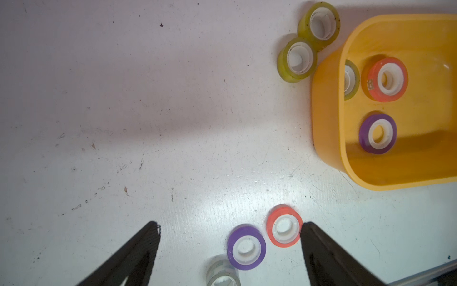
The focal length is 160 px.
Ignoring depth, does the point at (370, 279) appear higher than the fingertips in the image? No.
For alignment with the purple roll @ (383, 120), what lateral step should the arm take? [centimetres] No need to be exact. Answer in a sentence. To line the gripper up with the purple roll @ (383, 120), it needs to move 22 centimetres to the right.
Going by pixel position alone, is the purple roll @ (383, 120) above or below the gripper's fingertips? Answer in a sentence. The purple roll @ (383, 120) appears above the gripper's fingertips in the frame.
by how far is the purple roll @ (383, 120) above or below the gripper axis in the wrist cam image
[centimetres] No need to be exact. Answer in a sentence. Relative to where the jaws point in the wrist view, the purple roll @ (383, 120) is 1 centimetre up.
